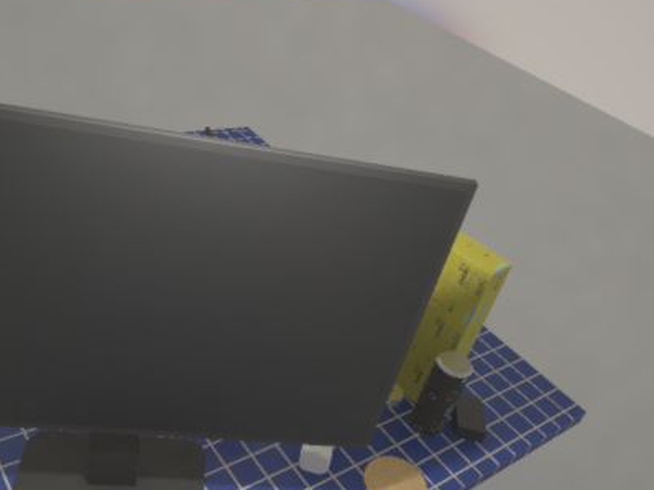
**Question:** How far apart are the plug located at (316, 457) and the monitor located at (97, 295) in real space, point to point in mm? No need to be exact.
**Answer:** 392

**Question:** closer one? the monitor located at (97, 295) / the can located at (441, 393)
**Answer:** monitor

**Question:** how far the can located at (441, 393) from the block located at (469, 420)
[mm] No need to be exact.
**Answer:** 104

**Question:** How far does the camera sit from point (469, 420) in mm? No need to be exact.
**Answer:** 977

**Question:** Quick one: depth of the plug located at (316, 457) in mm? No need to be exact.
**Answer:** 836

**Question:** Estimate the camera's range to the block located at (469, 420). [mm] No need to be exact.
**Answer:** 977

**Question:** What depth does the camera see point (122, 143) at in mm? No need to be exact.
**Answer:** 511

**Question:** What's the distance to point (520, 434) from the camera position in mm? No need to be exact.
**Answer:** 1010

